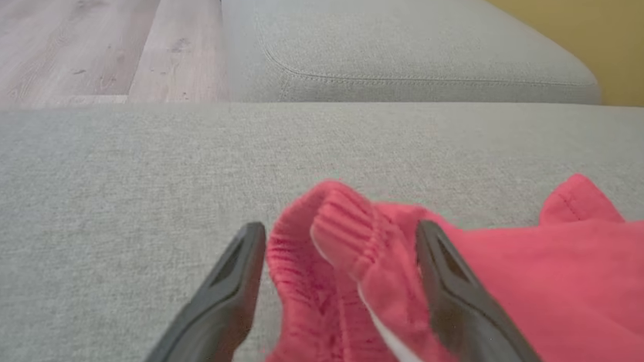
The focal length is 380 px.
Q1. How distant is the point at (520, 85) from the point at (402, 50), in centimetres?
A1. 17.8 centimetres

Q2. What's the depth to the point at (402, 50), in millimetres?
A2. 507 millimetres

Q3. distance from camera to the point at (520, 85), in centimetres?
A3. 52.5 centimetres

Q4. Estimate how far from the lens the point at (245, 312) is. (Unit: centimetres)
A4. 8.2 centimetres

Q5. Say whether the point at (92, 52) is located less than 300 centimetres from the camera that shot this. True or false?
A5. true

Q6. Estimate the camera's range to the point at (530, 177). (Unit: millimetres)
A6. 237 millimetres

